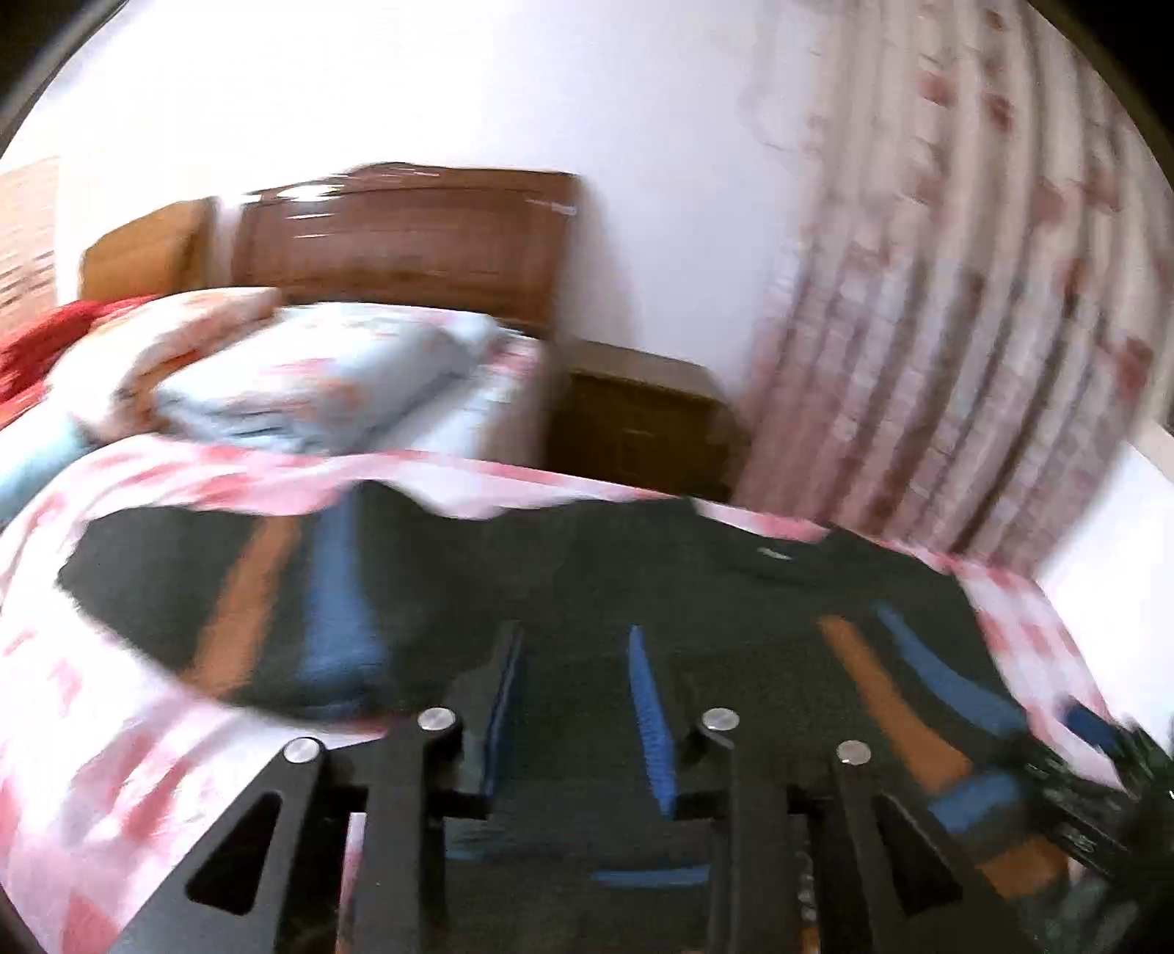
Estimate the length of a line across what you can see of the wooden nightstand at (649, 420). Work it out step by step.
Physical span ≈ 50.8 cm
Endpoints: (559, 403), (718, 434)
Span in pixels = √((718 − 559)² + (434 − 403)²) = 162 px
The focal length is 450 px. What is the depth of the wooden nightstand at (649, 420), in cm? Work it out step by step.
Depth = focal length × physical span / span in pixels = 450 × 50.8 / 162 = 141.1 cm
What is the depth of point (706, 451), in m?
1.397
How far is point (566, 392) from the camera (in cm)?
134.9
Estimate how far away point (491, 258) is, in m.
1.359
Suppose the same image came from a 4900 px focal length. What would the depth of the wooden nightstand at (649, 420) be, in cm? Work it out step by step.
Depth = focal length × physical span / span in pixels = 4900 × 50.8 / 162 = 1536.5 cm
